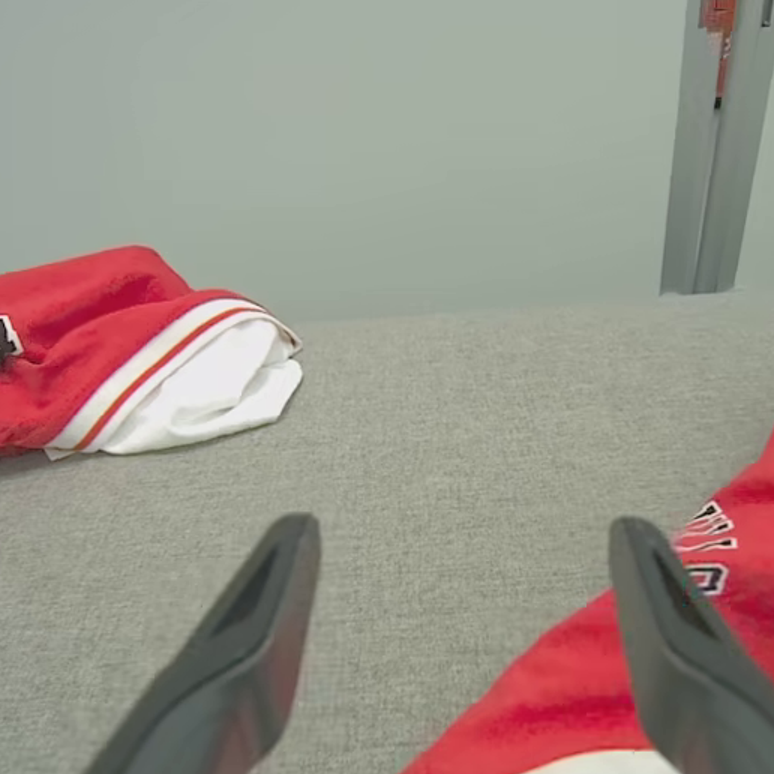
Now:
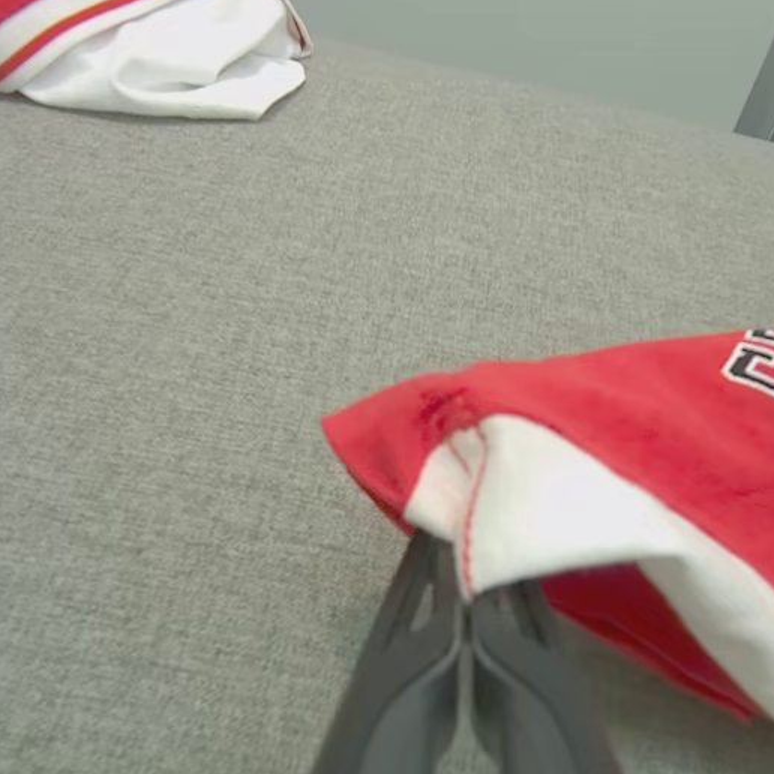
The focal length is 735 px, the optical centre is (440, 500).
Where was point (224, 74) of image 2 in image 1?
[245, 393]
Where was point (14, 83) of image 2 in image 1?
[96, 445]
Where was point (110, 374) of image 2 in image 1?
hidden
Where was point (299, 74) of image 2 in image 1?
[297, 371]
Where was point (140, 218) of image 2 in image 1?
[210, 527]
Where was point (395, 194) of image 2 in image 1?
[387, 451]
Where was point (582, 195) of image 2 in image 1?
[528, 408]
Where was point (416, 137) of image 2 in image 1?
[393, 397]
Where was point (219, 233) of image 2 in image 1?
[269, 523]
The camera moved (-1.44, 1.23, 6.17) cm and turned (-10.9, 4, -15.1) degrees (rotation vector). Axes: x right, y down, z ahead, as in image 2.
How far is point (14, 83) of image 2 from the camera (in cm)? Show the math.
In image 1: (96, 445)
Lens distortion: too large to triangulate
Depth by eye ≈ 23.2 cm
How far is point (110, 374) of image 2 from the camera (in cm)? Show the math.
In image 1: hidden, so can't triangulate
Depth by eye ≈ 16.3 cm
